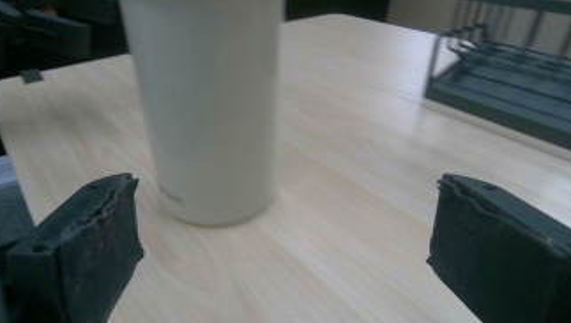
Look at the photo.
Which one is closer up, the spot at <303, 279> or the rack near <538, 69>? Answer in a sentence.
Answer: Of the spot at <303, 279> and the rack near <538, 69>, nearest the camera position is the spot at <303, 279>.
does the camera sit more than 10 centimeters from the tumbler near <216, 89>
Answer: Yes
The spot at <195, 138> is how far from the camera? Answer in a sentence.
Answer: Measured from the camera, the spot at <195, 138> is 19.6 centimeters away.
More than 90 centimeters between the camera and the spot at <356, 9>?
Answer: Yes
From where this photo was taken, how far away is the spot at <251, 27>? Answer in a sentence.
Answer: The distance between the camera and the spot at <251, 27> comes out to 17.7 centimeters.
